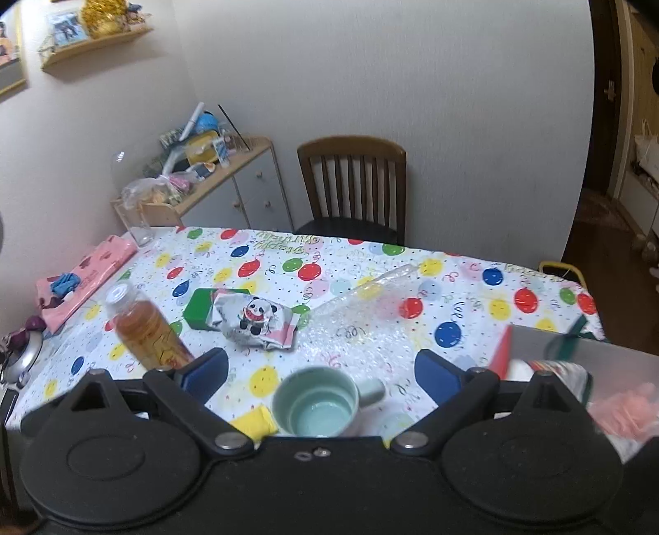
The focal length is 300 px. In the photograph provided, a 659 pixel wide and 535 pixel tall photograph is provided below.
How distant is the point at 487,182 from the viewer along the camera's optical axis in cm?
100.6

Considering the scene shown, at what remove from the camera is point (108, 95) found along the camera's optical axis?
2.445ft

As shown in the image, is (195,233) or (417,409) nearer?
(417,409)

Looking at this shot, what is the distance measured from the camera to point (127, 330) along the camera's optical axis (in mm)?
293

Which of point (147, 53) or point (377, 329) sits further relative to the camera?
point (147, 53)

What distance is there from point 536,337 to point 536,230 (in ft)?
3.477

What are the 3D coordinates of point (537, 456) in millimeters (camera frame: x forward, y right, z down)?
(42, 43, 35)

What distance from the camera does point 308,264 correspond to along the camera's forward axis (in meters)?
0.562

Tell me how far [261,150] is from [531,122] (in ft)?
3.430

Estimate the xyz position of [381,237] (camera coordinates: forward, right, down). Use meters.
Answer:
(1.154, 0.222, -0.165)

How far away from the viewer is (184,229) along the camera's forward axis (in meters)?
0.772

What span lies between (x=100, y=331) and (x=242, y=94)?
3.482 feet

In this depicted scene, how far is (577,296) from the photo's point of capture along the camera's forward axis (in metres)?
0.386

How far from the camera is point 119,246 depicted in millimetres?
731

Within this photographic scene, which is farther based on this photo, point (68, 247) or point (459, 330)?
point (68, 247)

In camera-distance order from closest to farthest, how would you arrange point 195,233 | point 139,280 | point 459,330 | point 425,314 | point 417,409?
point 417,409 → point 459,330 → point 425,314 → point 139,280 → point 195,233

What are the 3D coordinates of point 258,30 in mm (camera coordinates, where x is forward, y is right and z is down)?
(869, -248, -963)

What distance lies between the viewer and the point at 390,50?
810 millimetres

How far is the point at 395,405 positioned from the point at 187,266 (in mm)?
520

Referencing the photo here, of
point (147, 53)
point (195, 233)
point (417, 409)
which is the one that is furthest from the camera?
point (147, 53)

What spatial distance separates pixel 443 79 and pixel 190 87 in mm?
1068

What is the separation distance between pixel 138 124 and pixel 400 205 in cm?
106.3

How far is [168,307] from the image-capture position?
54.2 centimetres
